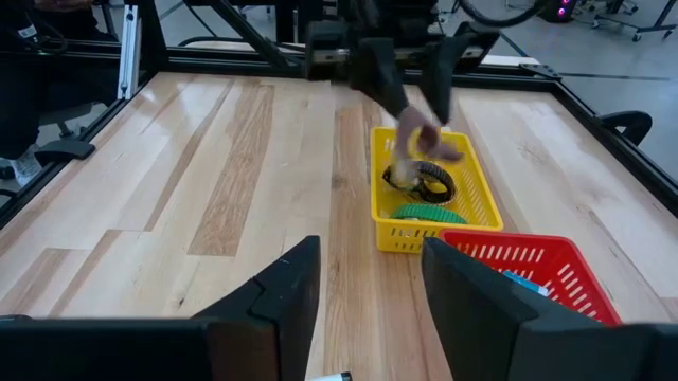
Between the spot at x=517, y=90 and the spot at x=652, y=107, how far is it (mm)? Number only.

2850

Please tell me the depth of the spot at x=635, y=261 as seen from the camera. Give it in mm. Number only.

345

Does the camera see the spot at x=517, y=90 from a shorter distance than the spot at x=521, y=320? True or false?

false

